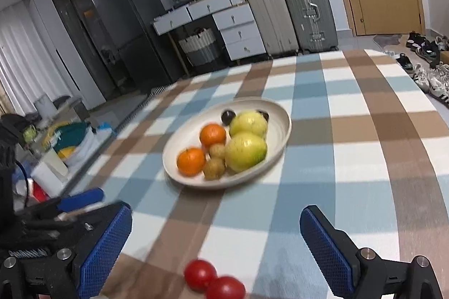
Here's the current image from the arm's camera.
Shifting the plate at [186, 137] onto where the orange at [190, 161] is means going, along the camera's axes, 0.017m to the right, 0.038m down and 0.089m back.
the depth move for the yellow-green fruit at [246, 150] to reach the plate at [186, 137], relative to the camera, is farther
